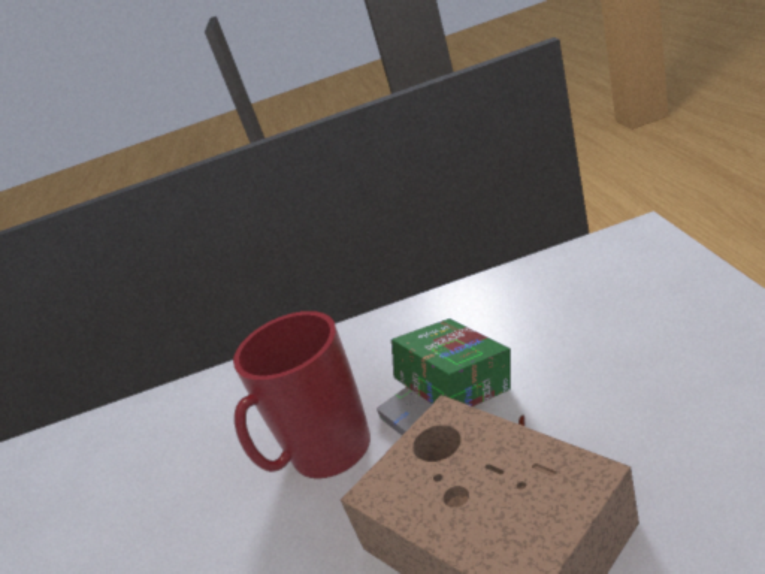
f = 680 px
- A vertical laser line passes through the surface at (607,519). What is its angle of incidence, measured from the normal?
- around 90 deg
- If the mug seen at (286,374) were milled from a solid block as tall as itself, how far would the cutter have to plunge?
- around 12 cm
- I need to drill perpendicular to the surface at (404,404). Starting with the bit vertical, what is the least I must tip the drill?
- around 0 deg
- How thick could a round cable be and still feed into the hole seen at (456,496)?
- around 2 cm
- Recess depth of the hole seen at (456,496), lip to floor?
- around 1 cm
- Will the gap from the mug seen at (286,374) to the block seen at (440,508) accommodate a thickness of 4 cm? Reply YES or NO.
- YES
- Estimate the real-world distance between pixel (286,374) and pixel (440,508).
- around 16 cm
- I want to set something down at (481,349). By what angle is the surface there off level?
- around 15 deg
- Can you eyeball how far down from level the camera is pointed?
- around 30 deg
